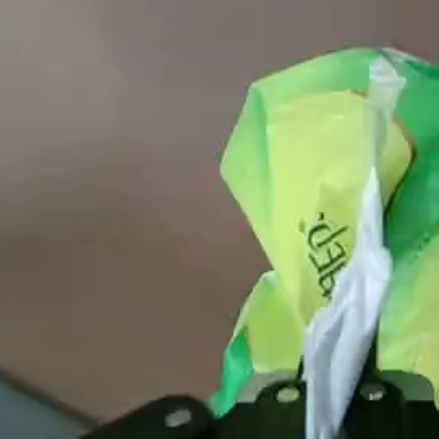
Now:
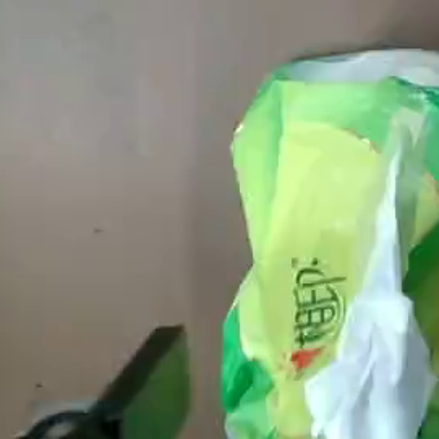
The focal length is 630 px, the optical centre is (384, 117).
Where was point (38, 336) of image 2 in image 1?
[202, 247]
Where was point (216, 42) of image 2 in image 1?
[297, 26]
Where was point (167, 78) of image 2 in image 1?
[269, 54]
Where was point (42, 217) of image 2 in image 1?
[197, 162]
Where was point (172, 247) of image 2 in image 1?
hidden
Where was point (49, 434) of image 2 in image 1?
on the gripper
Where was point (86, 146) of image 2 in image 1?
[221, 109]
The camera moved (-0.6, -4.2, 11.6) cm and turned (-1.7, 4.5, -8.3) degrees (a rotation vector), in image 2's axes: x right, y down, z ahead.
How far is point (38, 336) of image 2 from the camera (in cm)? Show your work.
In image 1: (202, 247)
Lens distortion: small
Without the rotation = (202, 247) rotated by (1.7, -4.5, 8.3) degrees = (132, 199)
Disparity in y = 199 - 336 = -137 px
Pixels from centre = 199 - 117 = 82 px
Depth = (focal length * move down - pixels from centre * move ahead) / disparity = (630 * (-4.2) - 82 * 11.6) / (-137) = (-2646 - 951.2) / (-137) = -3597.2 / (-137) = 26.3 cm
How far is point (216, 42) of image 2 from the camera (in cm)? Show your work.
In image 1: (297, 26)
Lens distortion: small
Without the rotation = (297, 26) rotated by (1.7, -4.5, 8.3) degrees = (261, -10)
Disparity in y = -10 - 42 = -52 px
Pixels from centre = -10 - 117 = -127 px
Depth = (focal length * move down - pixels from centre * move ahead) / disparity = (630 * (-4.2) - (-127) * 11.6) / (-52) = (-2646 - (-1473.2)) / (-52) = -1172.8 / (-52) = 22.6 cm
